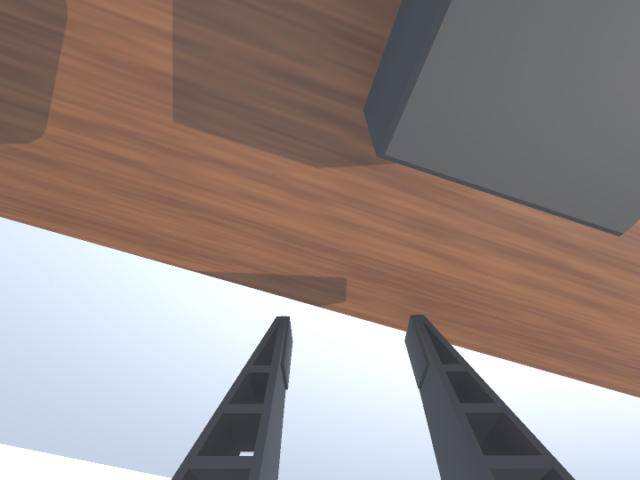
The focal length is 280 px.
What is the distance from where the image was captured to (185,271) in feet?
4.508

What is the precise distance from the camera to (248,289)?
140.8cm

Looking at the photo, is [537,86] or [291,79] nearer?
[537,86]

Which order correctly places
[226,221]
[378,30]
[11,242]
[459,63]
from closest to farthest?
[459,63] < [378,30] < [226,221] < [11,242]

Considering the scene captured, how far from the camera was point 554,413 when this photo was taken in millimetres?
1823

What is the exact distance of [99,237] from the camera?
113 mm

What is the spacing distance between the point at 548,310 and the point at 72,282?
197.0 cm

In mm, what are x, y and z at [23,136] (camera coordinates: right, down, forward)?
(-97, -34, 92)

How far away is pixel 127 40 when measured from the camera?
0.245 ft

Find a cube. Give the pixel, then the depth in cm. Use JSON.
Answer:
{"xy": [517, 102], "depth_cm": 3.7}

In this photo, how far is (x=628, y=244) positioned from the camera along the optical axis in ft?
0.317

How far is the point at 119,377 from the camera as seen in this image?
6.567 ft

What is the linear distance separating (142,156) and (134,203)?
0.020m

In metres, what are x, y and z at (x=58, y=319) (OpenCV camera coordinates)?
(-1.570, 0.477, 1.675)

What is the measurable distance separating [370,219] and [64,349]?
2.564 m

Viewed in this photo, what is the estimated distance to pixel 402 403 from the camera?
1.896m

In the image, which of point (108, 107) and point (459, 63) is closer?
point (459, 63)

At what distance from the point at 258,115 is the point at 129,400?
2882 mm
